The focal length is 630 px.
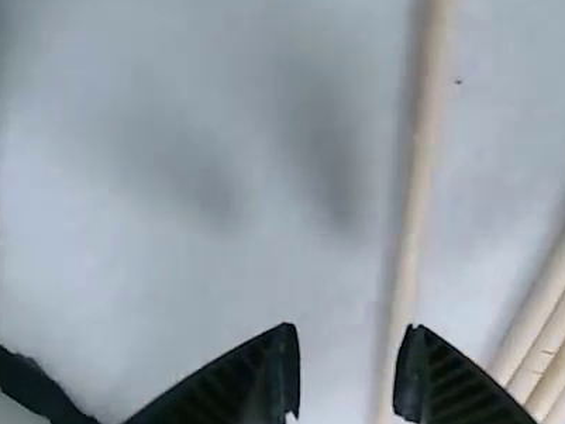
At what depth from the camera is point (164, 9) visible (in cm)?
12.9

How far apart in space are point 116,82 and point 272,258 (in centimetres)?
5.2

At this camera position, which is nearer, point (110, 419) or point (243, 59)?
point (243, 59)

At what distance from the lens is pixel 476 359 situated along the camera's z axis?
15.8cm

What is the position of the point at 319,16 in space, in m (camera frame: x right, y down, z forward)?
(0.007, -0.039, 0.127)

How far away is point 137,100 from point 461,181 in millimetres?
71

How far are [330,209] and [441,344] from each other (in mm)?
41

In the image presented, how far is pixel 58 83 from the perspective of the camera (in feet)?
0.451

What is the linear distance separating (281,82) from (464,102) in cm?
3.8

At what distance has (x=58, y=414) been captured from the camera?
0.584ft

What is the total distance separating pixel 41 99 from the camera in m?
0.139

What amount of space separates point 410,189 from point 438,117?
17 mm

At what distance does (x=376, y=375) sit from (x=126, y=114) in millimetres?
90

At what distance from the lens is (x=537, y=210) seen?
139 mm

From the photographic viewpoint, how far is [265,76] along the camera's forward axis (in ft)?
0.438

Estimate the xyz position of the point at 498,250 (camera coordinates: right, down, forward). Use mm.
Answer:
(50, 9, 144)

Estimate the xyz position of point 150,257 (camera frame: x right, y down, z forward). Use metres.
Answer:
(-0.032, 0.011, 0.155)

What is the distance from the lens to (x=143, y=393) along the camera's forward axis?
17.1cm

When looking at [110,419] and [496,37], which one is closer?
[496,37]

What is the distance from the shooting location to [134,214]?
0.150m
